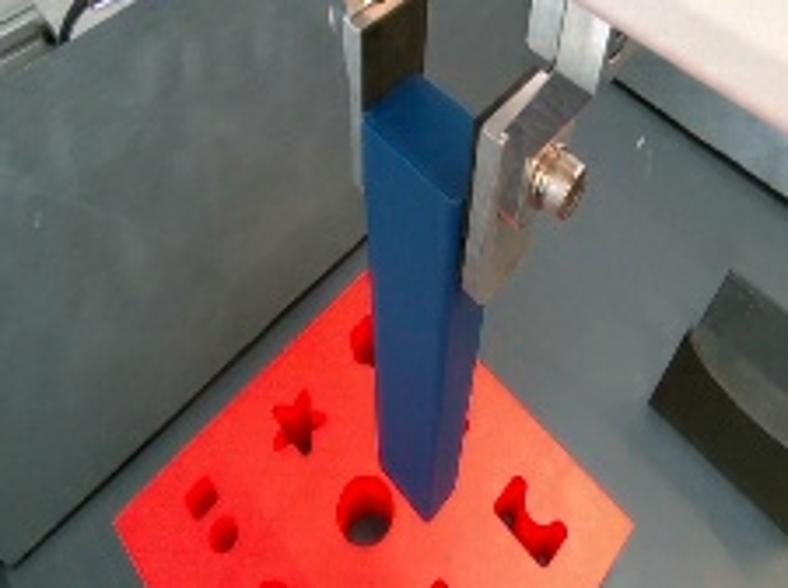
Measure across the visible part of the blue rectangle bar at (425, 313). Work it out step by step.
Physical size ≈ 14.9 cm
Opposite edges: (417, 78), (433, 512)
Apparent size = sqrt((433 - 417)^2 + (512 - 78)^2) = 434 px
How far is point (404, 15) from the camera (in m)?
0.14
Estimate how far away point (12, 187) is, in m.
0.36
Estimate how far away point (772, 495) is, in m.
0.37
